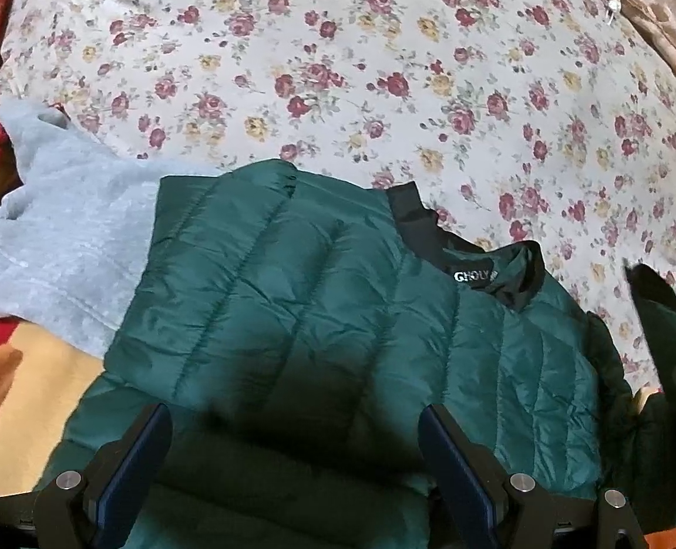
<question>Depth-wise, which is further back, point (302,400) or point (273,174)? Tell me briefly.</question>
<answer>point (273,174)</answer>
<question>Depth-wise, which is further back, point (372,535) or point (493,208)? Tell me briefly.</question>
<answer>point (493,208)</answer>
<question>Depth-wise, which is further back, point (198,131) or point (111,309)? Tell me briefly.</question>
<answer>point (198,131)</answer>
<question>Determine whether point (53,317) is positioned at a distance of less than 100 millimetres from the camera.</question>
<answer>no</answer>
